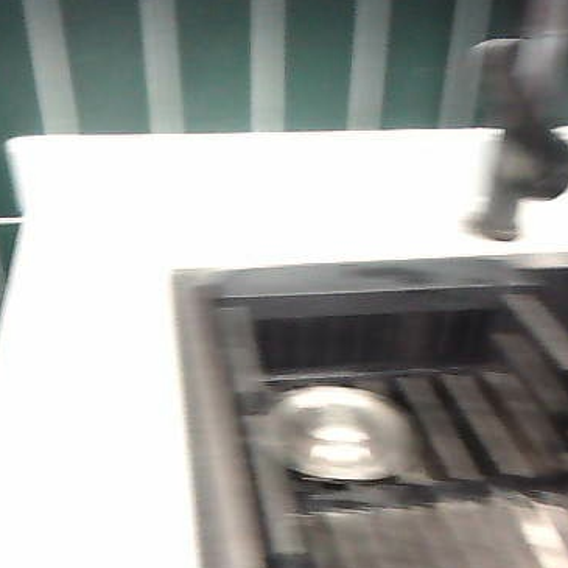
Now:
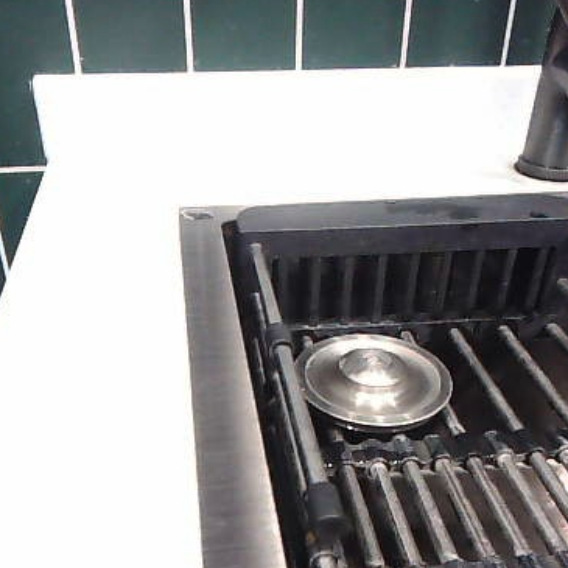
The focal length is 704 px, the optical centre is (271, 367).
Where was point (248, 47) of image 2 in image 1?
[214, 112]
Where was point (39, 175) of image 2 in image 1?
[16, 225]
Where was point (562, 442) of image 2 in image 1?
[493, 490]
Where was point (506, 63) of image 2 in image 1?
[449, 126]
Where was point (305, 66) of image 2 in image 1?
[267, 128]
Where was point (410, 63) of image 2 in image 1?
[362, 126]
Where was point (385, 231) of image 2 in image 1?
[341, 296]
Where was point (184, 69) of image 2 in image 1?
[154, 131]
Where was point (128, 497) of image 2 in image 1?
out of view
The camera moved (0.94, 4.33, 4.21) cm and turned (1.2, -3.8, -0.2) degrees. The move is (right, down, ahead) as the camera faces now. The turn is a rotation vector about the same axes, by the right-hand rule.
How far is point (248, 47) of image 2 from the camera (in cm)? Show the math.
In image 1: (214, 112)
Lens distortion: small
With the camera's turn undone = (214, 112) rotated by (-1.2, 3.8, 0.2) degrees = (262, 129)
Parallax in y = 129 - 47 = 82 px
Pixels from centre = 129 - 367 = -238 px
Depth = (focal length * move down - pixels from centre * move ahead) / parallax = (704 * 4.33 - (-238) * 4.21) / 82 = (3048.32 - (-1001.98)) / 82 = 4050.3 / 82 = 49.4 cm
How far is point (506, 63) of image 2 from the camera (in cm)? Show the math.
In image 1: (449, 126)
Lens distortion: small
With the camera's turn undone = (449, 126) rotated by (-1.2, 3.8, 0.2) degrees = (499, 139)
Parallax in y = 139 - 63 = 76 px
Pixels from centre = 139 - 367 = -228 px
Depth = (focal length * move down - pixels from centre * move ahead) / parallax = (704 * 4.33 - (-228) * 4.21) / 76 = (3048.32 - (-959.88)) / 76 = 4008.2 / 76 = 52.7 cm
